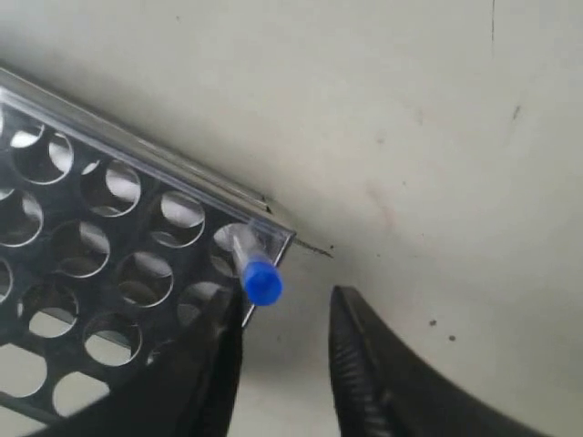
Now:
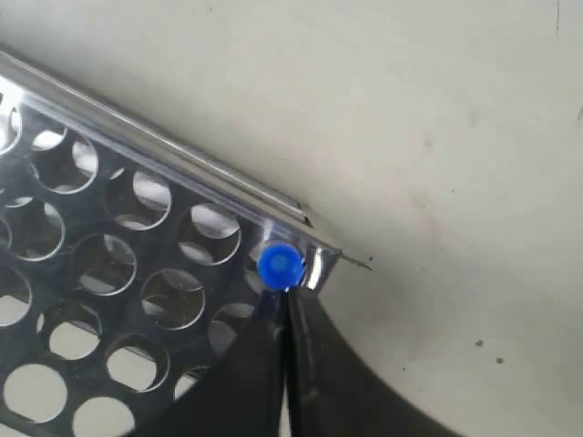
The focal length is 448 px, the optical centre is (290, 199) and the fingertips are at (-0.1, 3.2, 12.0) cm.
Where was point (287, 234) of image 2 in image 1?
[248, 219]
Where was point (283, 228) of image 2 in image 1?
[244, 214]
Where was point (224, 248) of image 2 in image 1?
[190, 233]
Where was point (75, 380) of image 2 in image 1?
[54, 357]
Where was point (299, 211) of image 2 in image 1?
[262, 203]
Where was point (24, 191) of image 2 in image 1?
[4, 183]
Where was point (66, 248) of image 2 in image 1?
[45, 235]
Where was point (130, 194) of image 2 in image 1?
[104, 188]
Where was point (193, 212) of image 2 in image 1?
[162, 201]
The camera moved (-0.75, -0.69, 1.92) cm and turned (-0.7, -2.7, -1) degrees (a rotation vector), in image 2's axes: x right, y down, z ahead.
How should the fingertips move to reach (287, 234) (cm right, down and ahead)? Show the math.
In image 1: (248, 219)
Lens distortion: small
Corrected for the turn = (248, 219) rotated by (0.7, 2.7, 1) degrees = (269, 213)
Shift in y = 213 - 234 = -21 px
Pixels from centre = 213 - 199 = 14 px
Depth = (focal length * move down - pixels from centre * move ahead) / shift = (448 * (-0.69) - 14 * 1.92) / (-21) = (-309.12 - 26.88) / (-21) = -336 / (-21) = 16.0 cm
Right of the camera = (x - centre x) * depth / focal length = (287 - 290) * 16.0 / 448 = -0.1 cm
Down from the camera = (y - centre y) * depth / focal length = (234 - 199) * 16.0 / 448 = 1.2 cm
Offset = (right, down, depth) - fingertips = (-0.1, 1.2, 16.0) - (-0.1, 3.2, 12.0) = (0.0, -2.0, 4.0) cm
Between the fingers? no
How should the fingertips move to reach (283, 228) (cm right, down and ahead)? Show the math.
In image 1: (244, 214)
Lens distortion: small
Corrected for the turn = (244, 214) rotated by (0.7, 2.7, 1) degrees = (265, 208)
Shift in y = 208 - 228 = -20 px
Pixels from centre = 208 - 199 = 9 px
Depth = (focal length * move down - pixels from centre * move ahead) / shift = (448 * (-0.69) - 9 * 1.92) / (-20) = (-309.12 - 17.28) / (-20) = -326.4 / (-20) = 16.3 cm
Right of the camera = (x - centre x) * depth / focal length = (283 - 290) * 16.3 / 448 = -0.3 cm
Down from the camera = (y - centre y) * depth / focal length = (228 - 199) * 16.3 / 448 = 1.1 cm
Offset = (right, down, depth) - fingertips = (-0.3, 1.1, 16.3) - (-0.1, 3.2, 12.0) = (-0.2, -2.1, 4.3) cm
Between the fingers? no
